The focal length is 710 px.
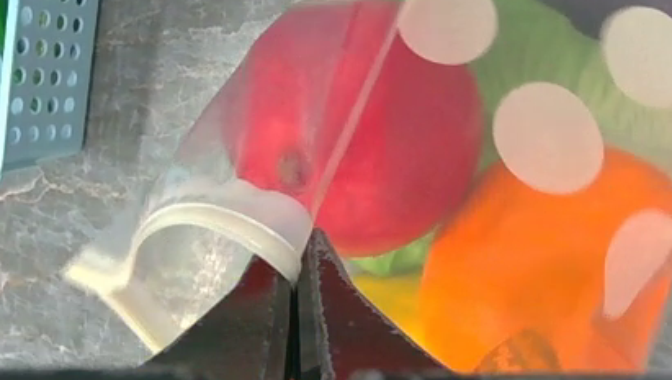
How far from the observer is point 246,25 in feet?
1.255

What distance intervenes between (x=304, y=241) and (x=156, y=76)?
0.293 m

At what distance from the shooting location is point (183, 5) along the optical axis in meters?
0.389

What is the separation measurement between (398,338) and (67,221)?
37.3 cm

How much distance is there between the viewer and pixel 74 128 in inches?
15.61

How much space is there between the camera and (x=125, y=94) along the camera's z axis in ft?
1.324

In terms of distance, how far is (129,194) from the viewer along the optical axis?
0.410m

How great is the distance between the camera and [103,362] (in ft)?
1.397

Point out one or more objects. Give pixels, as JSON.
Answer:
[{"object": "white zipper", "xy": [219, 217]}]

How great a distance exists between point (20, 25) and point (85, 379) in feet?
1.096

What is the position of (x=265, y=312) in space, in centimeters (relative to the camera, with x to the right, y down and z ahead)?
(-1.0, 1.7, 9.8)

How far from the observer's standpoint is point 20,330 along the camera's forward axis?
438mm

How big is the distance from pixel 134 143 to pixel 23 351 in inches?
6.10

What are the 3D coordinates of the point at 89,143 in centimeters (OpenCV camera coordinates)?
(-14.7, -2.8, 41.3)

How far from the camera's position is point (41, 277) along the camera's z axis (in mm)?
430
